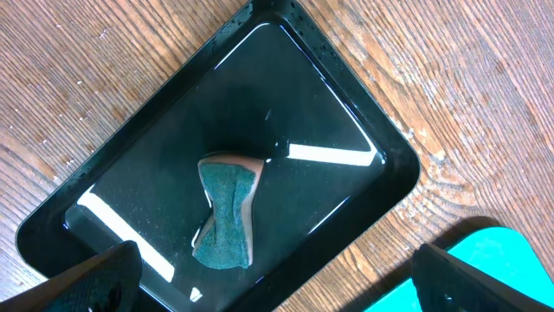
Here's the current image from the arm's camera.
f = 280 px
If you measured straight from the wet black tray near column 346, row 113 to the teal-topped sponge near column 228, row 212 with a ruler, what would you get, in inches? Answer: 5.1 in or so.
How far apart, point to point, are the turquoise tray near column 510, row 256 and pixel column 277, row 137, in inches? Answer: The distance is about 10.9 in.
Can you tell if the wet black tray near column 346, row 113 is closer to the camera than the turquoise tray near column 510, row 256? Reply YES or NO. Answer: YES
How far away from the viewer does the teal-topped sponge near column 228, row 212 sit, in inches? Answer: 8.7 in, roughly.
